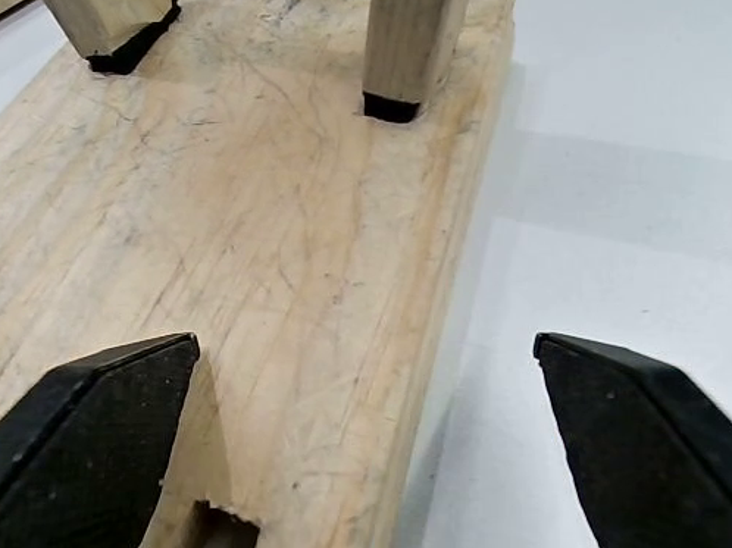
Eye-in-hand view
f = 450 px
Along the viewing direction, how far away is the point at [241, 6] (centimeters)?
roughly 17.4 centimeters
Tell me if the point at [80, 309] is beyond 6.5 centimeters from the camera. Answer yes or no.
yes
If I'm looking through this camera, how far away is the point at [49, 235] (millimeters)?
roughly 122 millimeters
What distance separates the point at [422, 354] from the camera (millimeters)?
roughly 96 millimeters
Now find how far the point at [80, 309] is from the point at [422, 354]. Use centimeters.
roughly 8.3 centimeters
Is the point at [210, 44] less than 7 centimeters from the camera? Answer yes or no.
no
